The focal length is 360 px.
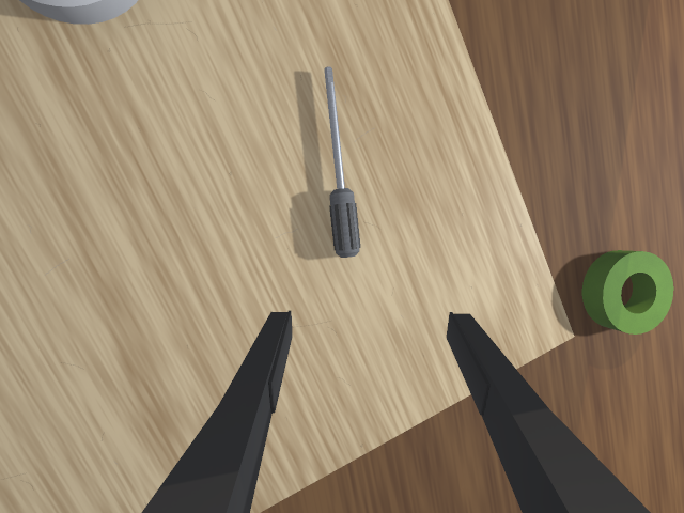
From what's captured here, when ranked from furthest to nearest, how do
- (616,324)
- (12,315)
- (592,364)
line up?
1. (592,364)
2. (616,324)
3. (12,315)

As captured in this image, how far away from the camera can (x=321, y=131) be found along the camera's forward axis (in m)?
0.247

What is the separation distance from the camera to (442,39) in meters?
0.257

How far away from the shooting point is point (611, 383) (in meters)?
0.301

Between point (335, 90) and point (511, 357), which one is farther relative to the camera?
point (511, 357)

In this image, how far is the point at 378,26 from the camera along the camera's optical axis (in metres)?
0.249

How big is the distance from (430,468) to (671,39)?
1.278ft

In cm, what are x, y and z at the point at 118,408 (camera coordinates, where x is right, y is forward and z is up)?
(-14.5, 23.5, -9.9)

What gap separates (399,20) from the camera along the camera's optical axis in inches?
9.89

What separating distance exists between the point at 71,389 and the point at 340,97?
257 mm

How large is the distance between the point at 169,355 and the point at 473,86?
28.3cm

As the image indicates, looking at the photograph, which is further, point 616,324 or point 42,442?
point 616,324

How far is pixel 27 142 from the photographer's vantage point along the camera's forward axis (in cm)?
21.7

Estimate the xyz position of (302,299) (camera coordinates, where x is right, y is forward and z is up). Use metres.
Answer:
(-0.027, 0.252, -0.030)

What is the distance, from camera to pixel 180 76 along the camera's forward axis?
0.229 meters

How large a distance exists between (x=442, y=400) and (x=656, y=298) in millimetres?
183

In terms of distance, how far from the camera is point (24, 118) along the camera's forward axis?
21.6 cm

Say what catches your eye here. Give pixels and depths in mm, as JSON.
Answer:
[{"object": "screwdriver", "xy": [341, 196], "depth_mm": 235}]
